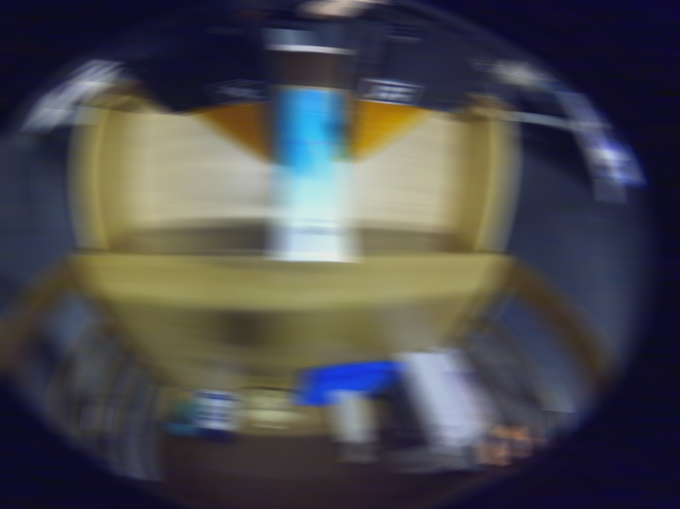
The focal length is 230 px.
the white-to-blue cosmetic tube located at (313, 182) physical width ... 1.3 inches
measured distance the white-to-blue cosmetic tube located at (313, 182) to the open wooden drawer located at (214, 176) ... 8.1 inches
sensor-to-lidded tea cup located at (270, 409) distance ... 10.4 inches
